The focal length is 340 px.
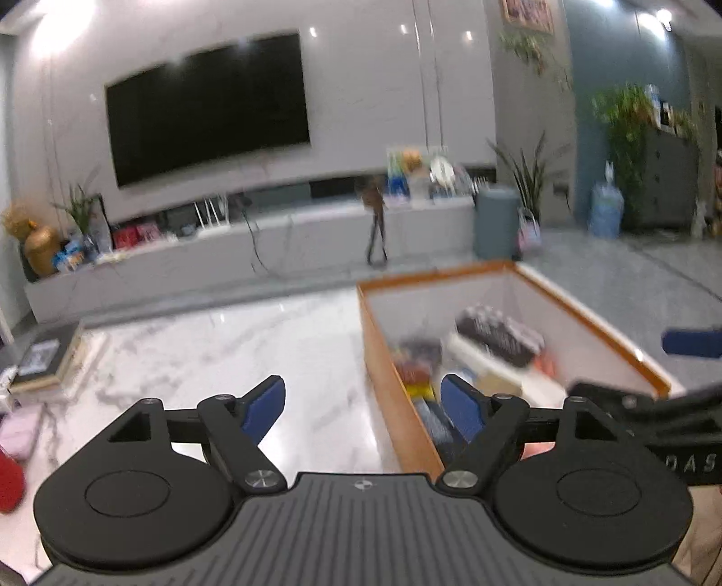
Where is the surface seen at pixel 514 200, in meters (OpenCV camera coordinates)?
(0.783, -0.514, 1.559)

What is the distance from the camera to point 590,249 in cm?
182.1

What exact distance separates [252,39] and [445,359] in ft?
6.041

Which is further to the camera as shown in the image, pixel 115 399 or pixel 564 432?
pixel 115 399

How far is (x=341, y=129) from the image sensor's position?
1.705 meters

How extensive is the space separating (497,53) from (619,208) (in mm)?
1402

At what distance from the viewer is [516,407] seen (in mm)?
89

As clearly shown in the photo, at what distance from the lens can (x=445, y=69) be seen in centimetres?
161.7

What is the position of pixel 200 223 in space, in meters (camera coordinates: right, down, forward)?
(-0.929, -0.442, 1.750)

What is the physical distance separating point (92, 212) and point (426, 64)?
2.239 meters

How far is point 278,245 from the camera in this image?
169.9 centimetres

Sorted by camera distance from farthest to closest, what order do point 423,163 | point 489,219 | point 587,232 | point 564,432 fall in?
point 587,232 > point 423,163 > point 489,219 > point 564,432

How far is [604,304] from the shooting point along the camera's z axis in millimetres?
1233

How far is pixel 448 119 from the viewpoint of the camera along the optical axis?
1.764 metres

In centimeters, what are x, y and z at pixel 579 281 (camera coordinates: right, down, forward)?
(110.6, -9.9, 145.9)

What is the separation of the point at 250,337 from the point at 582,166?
2578mm

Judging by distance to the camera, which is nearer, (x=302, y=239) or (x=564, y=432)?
(x=564, y=432)

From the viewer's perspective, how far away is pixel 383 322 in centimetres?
42.3

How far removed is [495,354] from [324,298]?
36.2 centimetres

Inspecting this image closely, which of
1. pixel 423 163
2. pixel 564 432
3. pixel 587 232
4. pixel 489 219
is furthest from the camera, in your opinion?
pixel 587 232

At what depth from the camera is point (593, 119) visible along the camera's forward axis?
182.1cm

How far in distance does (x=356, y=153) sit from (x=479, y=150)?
2.555 ft

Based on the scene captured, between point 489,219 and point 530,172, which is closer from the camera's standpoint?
point 489,219
